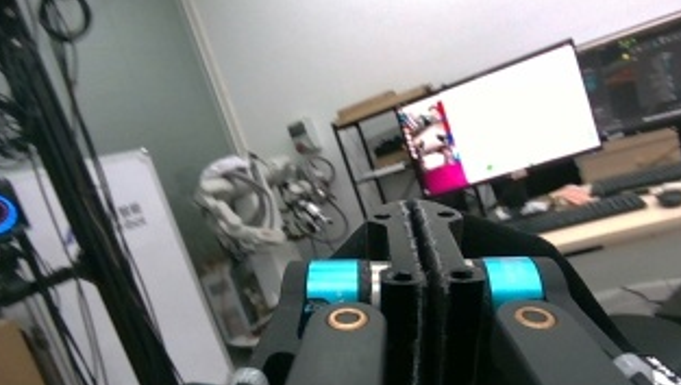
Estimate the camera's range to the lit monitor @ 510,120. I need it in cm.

About 158.0 cm.

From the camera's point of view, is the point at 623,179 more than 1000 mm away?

Yes

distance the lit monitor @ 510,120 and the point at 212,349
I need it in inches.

Looks like 69.9 in.

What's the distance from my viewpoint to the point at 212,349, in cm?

Close to 236.7 cm.

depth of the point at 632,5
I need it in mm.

Its depth is about 2350 mm.

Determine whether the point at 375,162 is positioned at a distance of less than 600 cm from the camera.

Yes

